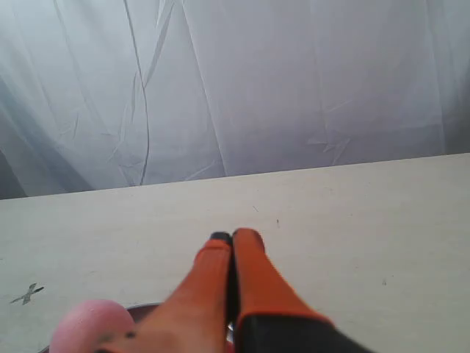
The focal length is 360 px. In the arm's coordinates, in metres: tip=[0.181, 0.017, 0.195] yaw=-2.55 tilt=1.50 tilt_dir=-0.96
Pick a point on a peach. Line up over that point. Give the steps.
Peach: at (89, 324)
Spot straight below the gripper: below the picture
Error right in the picture ~ -0.161 m
Error up in the picture ~ 0.136 m
Picture right, in the arm's axes = (cos(yaw), sin(yaw)) = (cos(-2.55), sin(-2.55)) = (-0.830, -0.558)
Picture up, in the arm's axes = (-sin(yaw), cos(yaw)) = (0.558, -0.830)
Move = error right * picture right + error up * picture up = -0.161 * (-0.830, -0.558) + 0.136 * (0.558, -0.830) = (0.210, -0.023) m
New position = tip + move = (0.181, 0.017) + (0.210, -0.023) = (0.391, -0.006) m
Distance to move = sqrt(0.210**2 + (-0.023)**2) = 0.211 m
Lined up to begin with (within 0.02 m)? 0.211 >= 0.02, so no
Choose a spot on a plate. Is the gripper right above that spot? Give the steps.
Plate: at (141, 309)
Spot straight below the gripper: below the picture
Error right in the picture ~ -0.156 m
Error up in the picture ~ 0.218 m
Picture right, in the arm's axes = (cos(yaw), sin(yaw)) = (cos(-2.55), sin(-2.55)) = (-0.830, -0.558)
Picture up, in the arm's axes = (-sin(yaw), cos(yaw)) = (0.558, -0.830)
Move = error right * picture right + error up * picture up = -0.156 * (-0.830, -0.558) + 0.218 * (0.558, -0.830) = (0.251, -0.094) m
New position = tip + move = (0.181, 0.017) + (0.251, -0.094) = (0.432, -0.077) m
Distance to move = sqrt(0.251**2 + (-0.094)**2) = 0.268 m
Lined up (within 0.02 m)? 0.268 >= 0.02, so no
